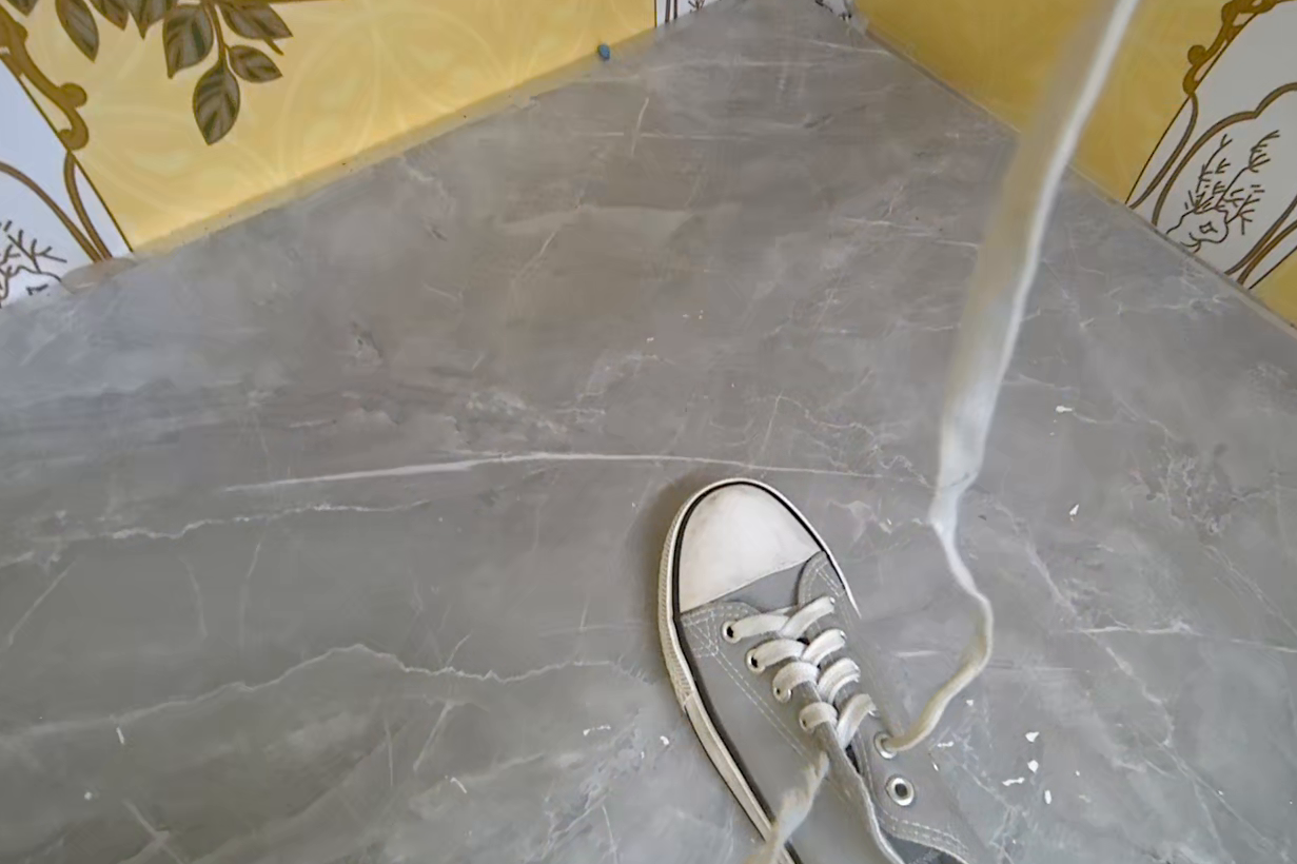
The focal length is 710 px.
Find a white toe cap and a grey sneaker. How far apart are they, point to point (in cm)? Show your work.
White toe cap: pixel (746, 535), depth ≈ 32.2 cm
Grey sneaker: pixel (782, 689), depth ≈ 29.2 cm
Gap in the image plane ≈ 6.1 cm
Depth gap = 32.2 - 29.2 = 3.0 cm
Distance = √(gap in the image plane² + depth gap²) = √(6.1² + 3.0²) = 6.8 cm
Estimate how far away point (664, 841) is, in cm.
30.1
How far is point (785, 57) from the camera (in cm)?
57.9
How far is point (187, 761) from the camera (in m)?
0.30
